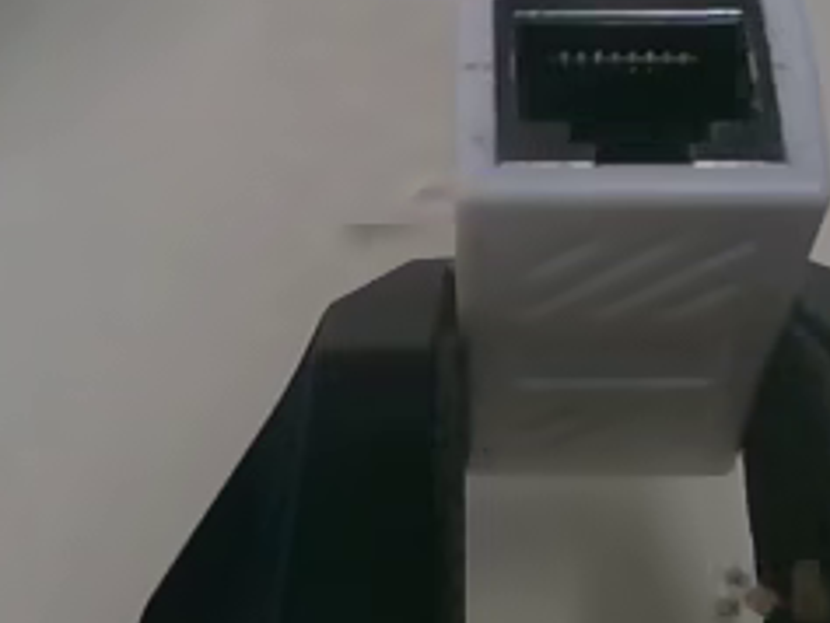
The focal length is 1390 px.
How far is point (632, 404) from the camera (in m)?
0.09
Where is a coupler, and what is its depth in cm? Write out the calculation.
Position in the image: (639, 225)
Endpoints: (457, 218), (821, 218)
Span in pixels = 821 - 457 = 364 px
Physical span ≈ 2.0 cm
Depth = focal length * physical span / span in pixels = 1390 * 2.0 / 364 = 7.6 cm
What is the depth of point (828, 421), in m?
0.07
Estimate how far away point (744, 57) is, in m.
0.08
